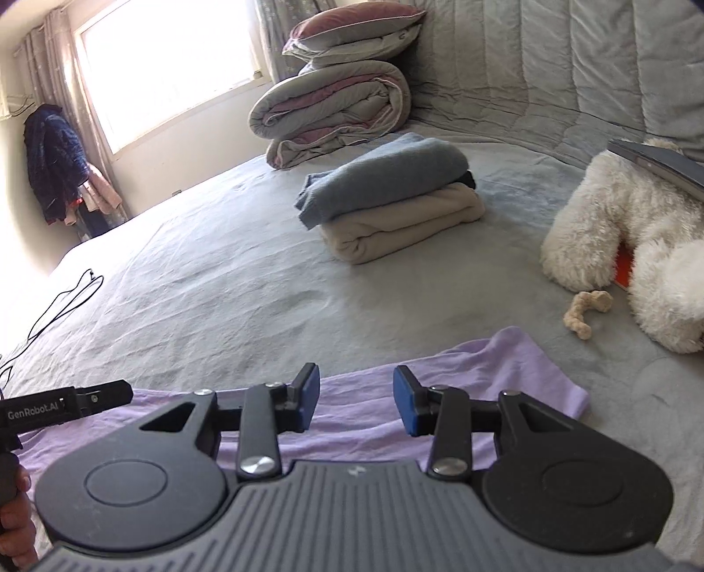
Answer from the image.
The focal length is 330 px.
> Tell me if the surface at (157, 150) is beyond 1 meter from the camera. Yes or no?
Yes.
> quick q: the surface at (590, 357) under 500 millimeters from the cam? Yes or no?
Yes.
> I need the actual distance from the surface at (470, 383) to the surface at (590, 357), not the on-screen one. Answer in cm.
9.4 centimeters.
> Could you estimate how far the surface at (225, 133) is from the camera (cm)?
216.8 centimeters.
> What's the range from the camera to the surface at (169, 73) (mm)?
1853 millimeters.
